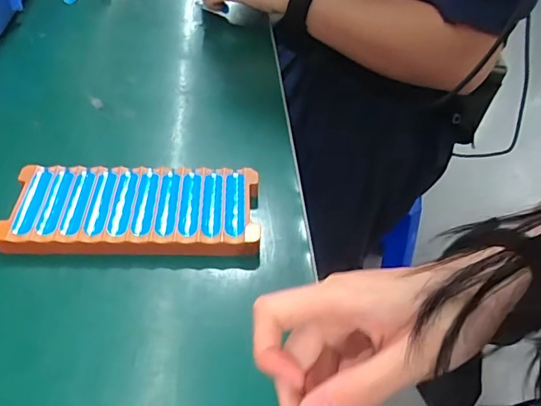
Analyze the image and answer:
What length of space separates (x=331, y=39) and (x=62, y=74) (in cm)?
27.7

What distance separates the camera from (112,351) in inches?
10.81

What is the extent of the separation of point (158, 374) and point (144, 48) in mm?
378

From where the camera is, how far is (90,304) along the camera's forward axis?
0.29 meters

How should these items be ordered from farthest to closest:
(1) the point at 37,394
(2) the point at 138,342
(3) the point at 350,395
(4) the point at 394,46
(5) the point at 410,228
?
(5) the point at 410,228
(4) the point at 394,46
(2) the point at 138,342
(1) the point at 37,394
(3) the point at 350,395

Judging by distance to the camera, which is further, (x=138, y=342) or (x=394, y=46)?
(x=394, y=46)

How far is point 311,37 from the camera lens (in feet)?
1.84

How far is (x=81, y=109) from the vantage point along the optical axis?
0.44 metres

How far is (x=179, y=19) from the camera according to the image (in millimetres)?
591

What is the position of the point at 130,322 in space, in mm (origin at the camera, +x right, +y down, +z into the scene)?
(-84, 72, 289)

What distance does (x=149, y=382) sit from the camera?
0.26 m

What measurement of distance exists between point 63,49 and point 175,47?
116 mm

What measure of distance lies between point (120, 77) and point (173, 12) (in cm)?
16.8

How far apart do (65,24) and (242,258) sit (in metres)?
0.39

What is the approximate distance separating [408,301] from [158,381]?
14.8cm

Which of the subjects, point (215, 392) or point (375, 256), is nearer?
point (215, 392)

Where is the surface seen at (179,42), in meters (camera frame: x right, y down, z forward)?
(-0.101, -0.176, 0.541)

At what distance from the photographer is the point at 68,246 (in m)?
0.32

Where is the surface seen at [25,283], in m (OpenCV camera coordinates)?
(-0.155, 0.051, 0.302)

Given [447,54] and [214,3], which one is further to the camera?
[214,3]

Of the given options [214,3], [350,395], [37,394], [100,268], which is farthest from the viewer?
[214,3]

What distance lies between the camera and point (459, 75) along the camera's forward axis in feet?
1.73

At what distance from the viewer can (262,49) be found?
606 millimetres
